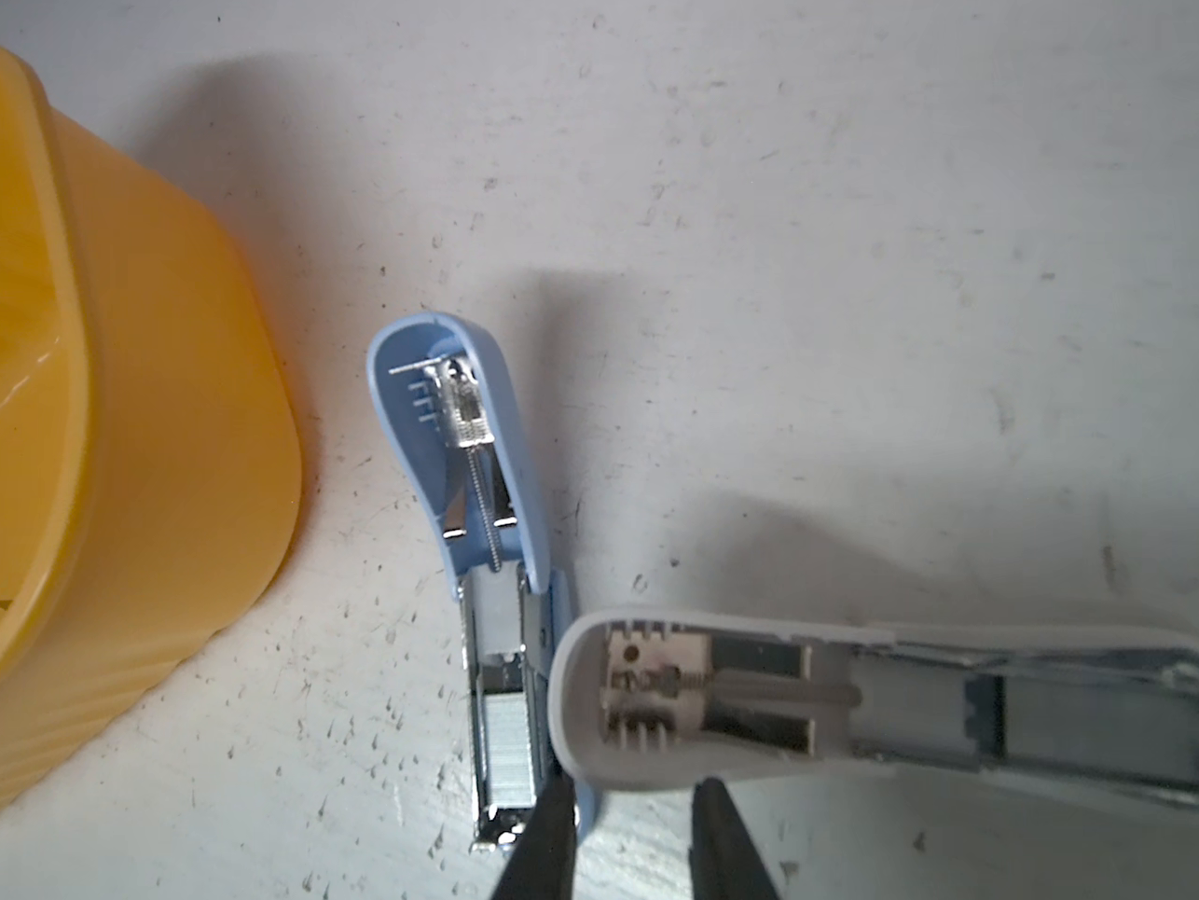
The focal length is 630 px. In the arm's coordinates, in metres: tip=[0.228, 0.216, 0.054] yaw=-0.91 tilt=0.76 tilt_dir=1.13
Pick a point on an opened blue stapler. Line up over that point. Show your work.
Opened blue stapler: pixel (409, 429)
Where the gripper would land: (648, 792)
Gap right in the image ~ -0.054 m
Gap up in the image ~ 0.062 m
Image right, in the arm's axes = (cos(yaw), sin(yaw)) = (cos(-0.91), sin(-0.91)) = (0.614, -0.790)
Image up, in the arm's axes = (-sin(yaw), cos(yaw)) = (0.790, 0.614)
Move = gap right * image right + gap up * image up = -0.054 * (0.614, -0.790) + 0.062 * (0.790, 0.614) = (0.016, 0.081) m
Target = tip + move = (0.228, 0.216) + (0.016, 0.081) = (0.244, 0.297) m
Length of the move = sqrt(0.016**2 + 0.081**2) = 0.083 m
Already lined up (within 0.02 m)? 0.083 >= 0.02, so no
